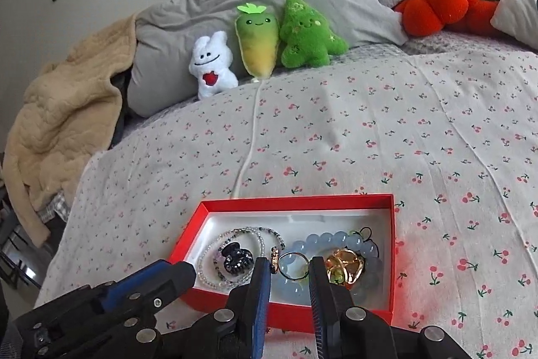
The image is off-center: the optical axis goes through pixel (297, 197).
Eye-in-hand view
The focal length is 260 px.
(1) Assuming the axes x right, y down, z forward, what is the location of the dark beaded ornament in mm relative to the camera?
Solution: [-41, 48, 196]
